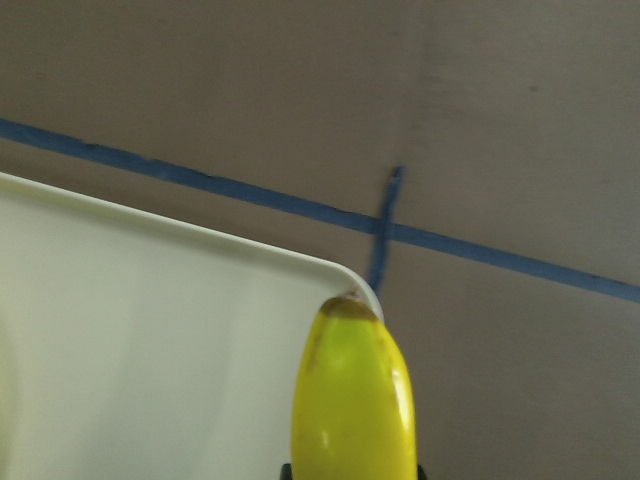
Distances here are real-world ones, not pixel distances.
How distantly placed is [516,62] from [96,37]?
0.827ft

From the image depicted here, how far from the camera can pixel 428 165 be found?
283mm

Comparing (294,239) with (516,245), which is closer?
(294,239)

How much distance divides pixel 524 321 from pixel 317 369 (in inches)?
7.09

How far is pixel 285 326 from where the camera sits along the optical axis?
25.9 centimetres

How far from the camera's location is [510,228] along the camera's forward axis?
11.38 inches

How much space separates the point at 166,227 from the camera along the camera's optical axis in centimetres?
24.9

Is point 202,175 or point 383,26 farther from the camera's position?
point 383,26

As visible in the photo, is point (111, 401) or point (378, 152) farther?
point (378, 152)

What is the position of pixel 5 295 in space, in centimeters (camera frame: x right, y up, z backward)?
(-16.2, -2.7, -23.8)

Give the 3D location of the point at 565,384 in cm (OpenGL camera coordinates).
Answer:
(15.2, -8.8, -28.9)

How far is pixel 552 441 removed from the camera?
11.21 inches

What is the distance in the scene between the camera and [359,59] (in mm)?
280

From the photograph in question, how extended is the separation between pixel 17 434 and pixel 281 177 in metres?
0.19

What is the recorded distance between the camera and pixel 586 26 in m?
0.31

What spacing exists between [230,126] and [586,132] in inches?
8.96

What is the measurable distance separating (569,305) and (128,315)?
26.3 centimetres

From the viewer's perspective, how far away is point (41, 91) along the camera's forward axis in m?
0.25

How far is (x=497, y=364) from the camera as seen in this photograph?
282 millimetres

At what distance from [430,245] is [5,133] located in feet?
0.80

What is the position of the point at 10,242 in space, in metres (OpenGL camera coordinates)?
(-0.160, 0.000, -0.240)
